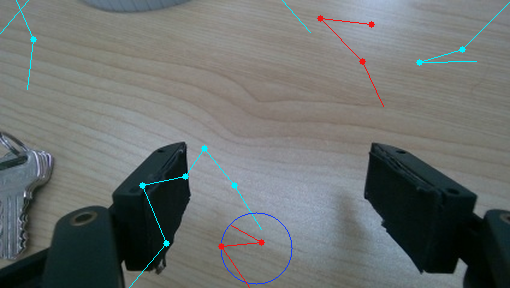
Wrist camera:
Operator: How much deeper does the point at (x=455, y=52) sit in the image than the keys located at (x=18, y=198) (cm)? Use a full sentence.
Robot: The camera's distance to the point at (x=455, y=52) is greater than its distance to the keys located at (x=18, y=198) by 3.0 cm.
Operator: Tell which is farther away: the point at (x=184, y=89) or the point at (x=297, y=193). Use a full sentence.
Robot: Given the point at (x=184, y=89) and the point at (x=297, y=193), the farther one from the lens is the point at (x=184, y=89).
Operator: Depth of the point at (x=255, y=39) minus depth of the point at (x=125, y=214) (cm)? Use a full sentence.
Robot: The depth of the point at (x=255, y=39) exceeds that of the point at (x=125, y=214) by 10.7 cm.
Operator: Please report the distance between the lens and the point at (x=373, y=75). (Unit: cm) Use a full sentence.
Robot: From where the picture was taken, the point at (x=373, y=75) is about 15.1 cm away.
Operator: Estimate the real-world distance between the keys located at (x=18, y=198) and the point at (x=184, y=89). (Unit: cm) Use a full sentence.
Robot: The real-world distance between the keys located at (x=18, y=198) and the point at (x=184, y=89) is approximately 9.8 cm.
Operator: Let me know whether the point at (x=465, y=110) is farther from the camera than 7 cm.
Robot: Yes.
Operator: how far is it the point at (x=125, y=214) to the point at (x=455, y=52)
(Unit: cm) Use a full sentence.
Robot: A straight line from the point at (x=125, y=214) to the point at (x=455, y=52) would be 19.1 cm long.
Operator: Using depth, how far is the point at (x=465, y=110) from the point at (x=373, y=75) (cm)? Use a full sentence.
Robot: The distance separating the point at (x=465, y=110) and the point at (x=373, y=75) is roughly 5.0 cm.
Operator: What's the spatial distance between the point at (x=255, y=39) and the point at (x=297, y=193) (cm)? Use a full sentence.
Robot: From the point at (x=255, y=39) to the point at (x=297, y=193) it is 10.7 cm.
